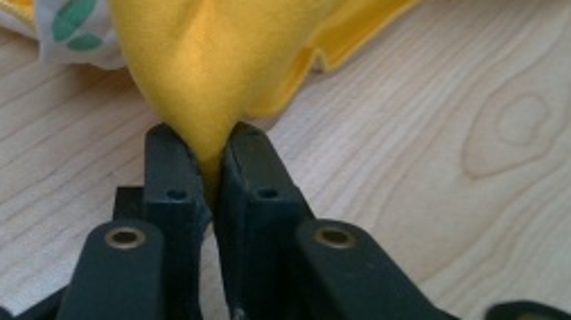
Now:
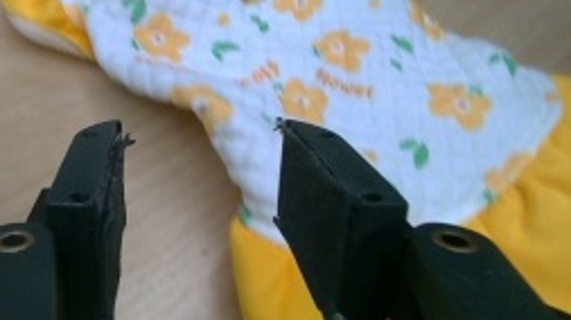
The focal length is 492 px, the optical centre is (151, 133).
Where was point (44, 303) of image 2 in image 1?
on the gripper
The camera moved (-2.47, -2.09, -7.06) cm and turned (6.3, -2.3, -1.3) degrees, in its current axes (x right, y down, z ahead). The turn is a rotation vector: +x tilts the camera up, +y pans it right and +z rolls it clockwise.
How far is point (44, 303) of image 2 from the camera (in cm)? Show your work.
Match in image 1: it moves with the camera, so can't triangulate
Depth by eye ≈ 5.8 cm
